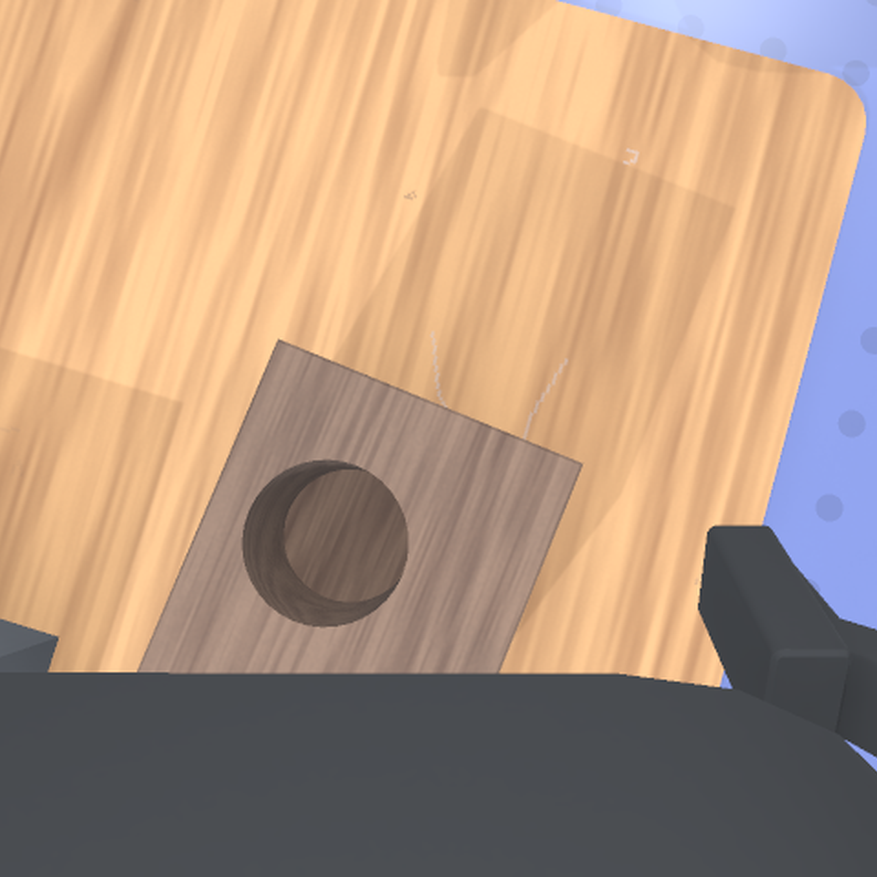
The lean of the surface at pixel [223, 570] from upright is 90°.
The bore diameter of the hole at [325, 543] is 27 mm.
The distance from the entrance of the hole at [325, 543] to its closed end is 44 mm.
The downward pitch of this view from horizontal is 86°.
